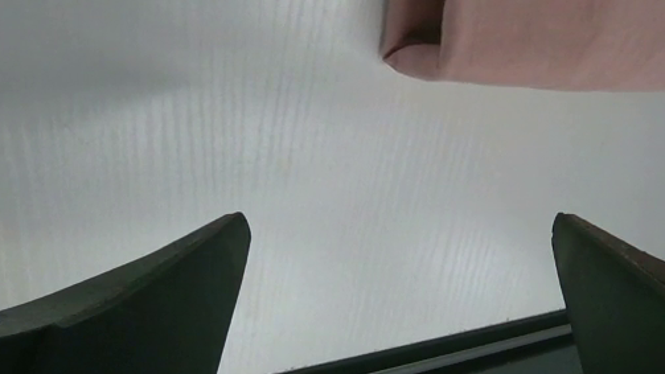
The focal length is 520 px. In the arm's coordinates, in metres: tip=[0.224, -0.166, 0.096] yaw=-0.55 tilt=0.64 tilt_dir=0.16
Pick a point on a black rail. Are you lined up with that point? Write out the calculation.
Black rail: pixel (414, 368)
Where the gripper would land if lowered vertically: (299, 122)
Error right in the picture ≈ 0.057 m
Error up in the picture ≈ -0.180 m
Picture right, in the arm's axes = (cos(yaw), sin(yaw)) = (cos(-0.55), sin(-0.55)) = (0.853, -0.523)
Picture up, in the arm's axes = (-sin(yaw), cos(yaw)) = (0.523, 0.853)
Move = error right × picture right + error up × picture up = 0.057 × (0.853, -0.523) + (-0.180) × (0.523, 0.853) = (-0.046, -0.183) m
Goal = tip + move = (0.224, -0.166) + (-0.046, -0.183) = (0.178, -0.349) m
Length of the move = √((-0.046)² + (-0.183)²) = 0.189 m
Lined up (within 0.02 m)? 0.189 ≥ 0.02, so no
